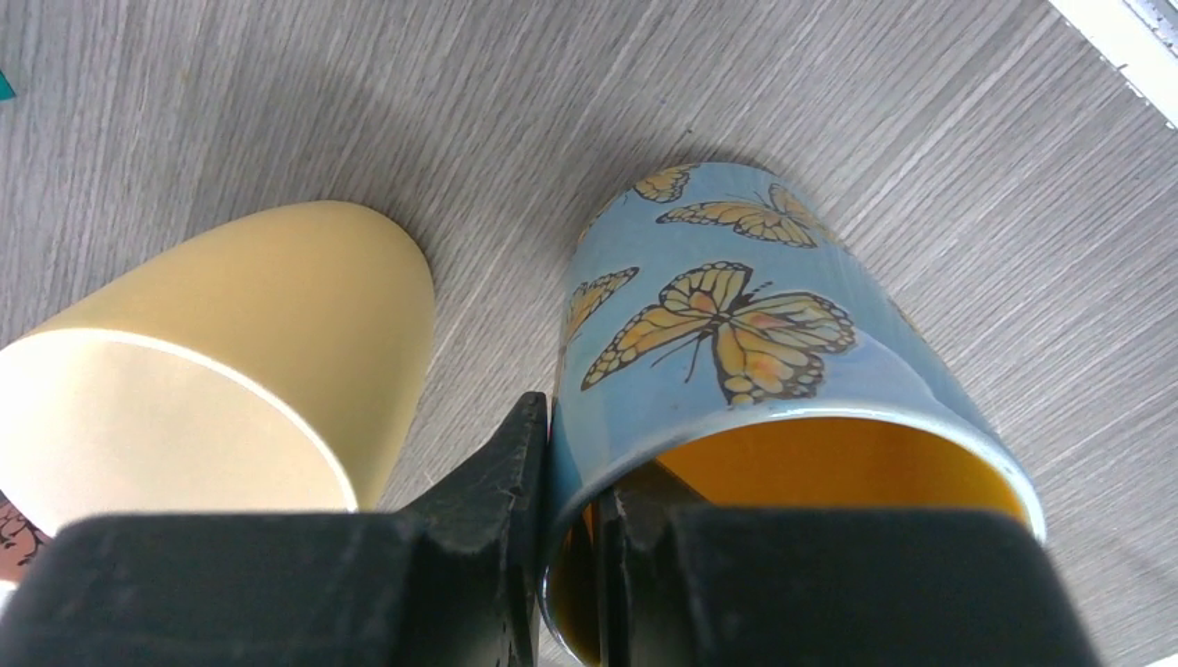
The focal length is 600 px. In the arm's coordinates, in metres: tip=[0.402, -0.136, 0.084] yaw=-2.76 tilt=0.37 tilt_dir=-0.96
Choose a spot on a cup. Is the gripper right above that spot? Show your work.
Cup: pixel (136, 381)
Spot straight below the gripper: (590, 292)
Gap right in the picture ≈ -0.104 m
Gap up in the picture ≈ 0.009 m, ignoring height (the point only appears below the landing spot because of the viewpoint)
Picture right, in the arm's axes = (cos(yaw), sin(yaw)) = (cos(-2.76), sin(-2.76)) = (-0.928, -0.372)
Picture up, in the arm's axes = (-sin(yaw), cos(yaw)) = (0.372, -0.928)
Move = gap right * picture right + gap up * picture up = -0.104 * (-0.928, -0.372) + 0.009 * (0.372, -0.928) = (0.100, 0.030) m
Goal = tip + move = (0.402, -0.136) + (0.100, 0.030) = (0.502, -0.106) m
Length of the move = sqrt(0.100^2 + 0.030^2) = 0.104 m
Lined up (within 0.02 m)? 0.104 >= 0.02, so no
